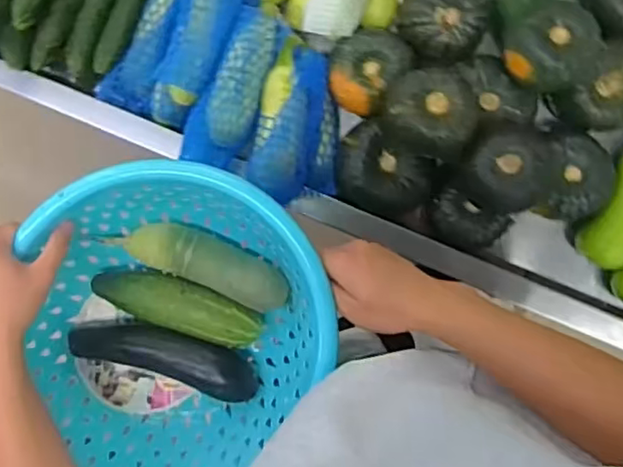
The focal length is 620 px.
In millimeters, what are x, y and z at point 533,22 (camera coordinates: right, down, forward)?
(253, -243, 724)

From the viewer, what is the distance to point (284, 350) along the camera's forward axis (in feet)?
2.118

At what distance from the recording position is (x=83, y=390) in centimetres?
63.3

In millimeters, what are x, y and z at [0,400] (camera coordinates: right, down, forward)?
(-246, 132, 475)

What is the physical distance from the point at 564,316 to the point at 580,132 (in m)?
0.228

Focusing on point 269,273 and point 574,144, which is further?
point 574,144

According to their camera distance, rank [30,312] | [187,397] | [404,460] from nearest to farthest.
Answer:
[404,460], [30,312], [187,397]

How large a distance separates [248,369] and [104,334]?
15.3cm

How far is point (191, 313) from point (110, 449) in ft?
0.503

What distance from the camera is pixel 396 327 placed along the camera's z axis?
537 millimetres

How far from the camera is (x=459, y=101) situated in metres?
0.711

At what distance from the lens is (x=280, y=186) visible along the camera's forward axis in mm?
751

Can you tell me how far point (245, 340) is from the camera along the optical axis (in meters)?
0.623

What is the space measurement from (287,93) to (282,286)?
0.829 ft

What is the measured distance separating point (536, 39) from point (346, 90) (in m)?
0.222

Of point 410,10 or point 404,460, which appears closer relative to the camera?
point 404,460

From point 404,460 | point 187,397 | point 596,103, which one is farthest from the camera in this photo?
point 596,103

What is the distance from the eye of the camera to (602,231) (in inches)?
31.98

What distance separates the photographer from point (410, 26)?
76.2cm

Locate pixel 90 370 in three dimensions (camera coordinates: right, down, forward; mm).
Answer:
(-235, 145, 645)

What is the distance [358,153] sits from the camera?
2.530 feet

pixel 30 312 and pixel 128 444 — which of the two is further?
pixel 128 444

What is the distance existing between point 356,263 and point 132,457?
292mm
